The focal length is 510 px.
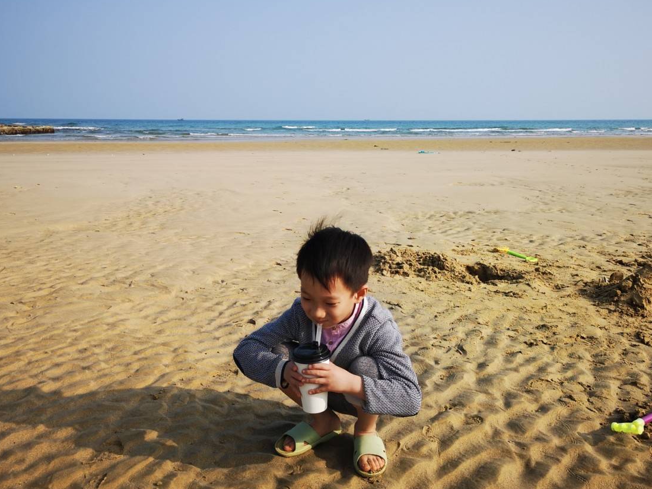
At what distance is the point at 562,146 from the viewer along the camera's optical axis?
90.4ft

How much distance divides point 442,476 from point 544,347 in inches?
68.7

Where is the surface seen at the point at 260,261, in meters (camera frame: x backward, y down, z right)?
(-6.13, 0.20, -0.77)

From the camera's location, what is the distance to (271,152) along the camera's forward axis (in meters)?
23.3

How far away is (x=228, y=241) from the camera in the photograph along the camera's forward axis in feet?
23.1

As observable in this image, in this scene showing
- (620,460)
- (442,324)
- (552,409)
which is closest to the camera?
(620,460)

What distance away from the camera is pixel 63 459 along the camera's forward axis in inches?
103

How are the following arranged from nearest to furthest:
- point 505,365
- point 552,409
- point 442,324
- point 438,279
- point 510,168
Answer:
point 552,409
point 505,365
point 442,324
point 438,279
point 510,168

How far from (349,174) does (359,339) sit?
12348mm

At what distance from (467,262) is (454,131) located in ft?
155

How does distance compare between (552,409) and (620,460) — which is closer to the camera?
(620,460)

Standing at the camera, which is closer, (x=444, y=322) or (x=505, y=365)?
(x=505, y=365)

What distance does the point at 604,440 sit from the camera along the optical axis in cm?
265

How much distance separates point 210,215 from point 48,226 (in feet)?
7.81

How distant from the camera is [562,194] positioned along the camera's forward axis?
10.4 m

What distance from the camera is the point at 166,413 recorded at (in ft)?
9.83

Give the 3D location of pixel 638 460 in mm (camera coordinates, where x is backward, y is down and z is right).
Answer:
(-2469, 1061, 1535)

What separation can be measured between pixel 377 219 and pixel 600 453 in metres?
5.90

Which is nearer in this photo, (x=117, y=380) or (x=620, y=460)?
(x=620, y=460)

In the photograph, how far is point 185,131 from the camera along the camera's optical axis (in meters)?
45.5

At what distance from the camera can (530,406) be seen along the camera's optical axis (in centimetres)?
301

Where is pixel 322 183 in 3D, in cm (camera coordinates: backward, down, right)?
(-1273, -153, -8)

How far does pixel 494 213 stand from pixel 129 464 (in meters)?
7.38
